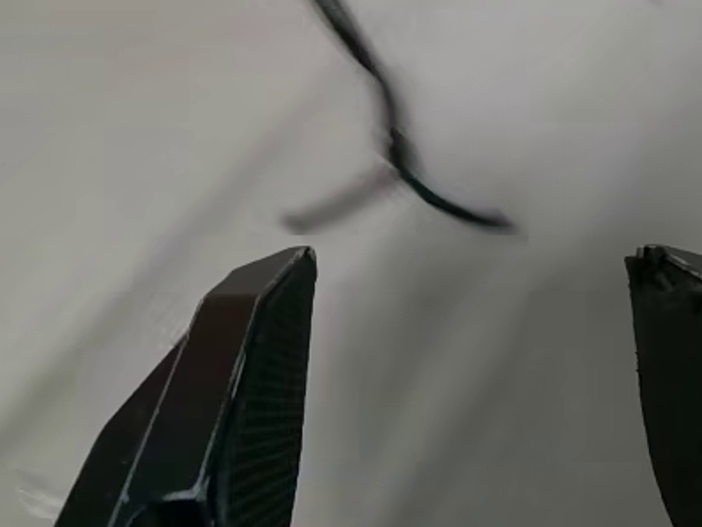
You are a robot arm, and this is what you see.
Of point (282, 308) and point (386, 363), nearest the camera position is point (282, 308).
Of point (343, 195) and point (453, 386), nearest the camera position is point (453, 386).
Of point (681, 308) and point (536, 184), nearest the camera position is point (681, 308).
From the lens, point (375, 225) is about 0.128 m away.
